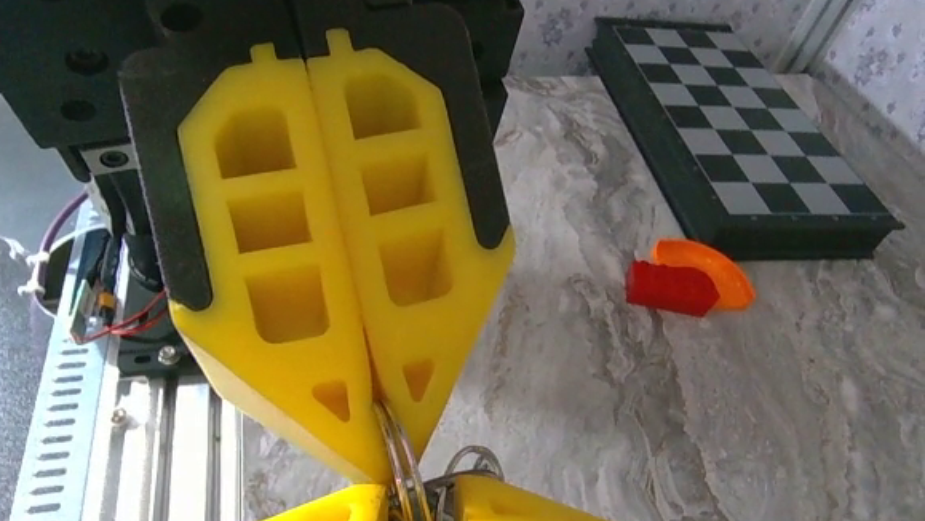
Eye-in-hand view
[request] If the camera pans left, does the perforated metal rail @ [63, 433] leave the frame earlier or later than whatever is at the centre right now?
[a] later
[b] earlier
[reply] [a]
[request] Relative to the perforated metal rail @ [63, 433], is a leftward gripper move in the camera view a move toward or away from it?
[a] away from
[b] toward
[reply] [b]
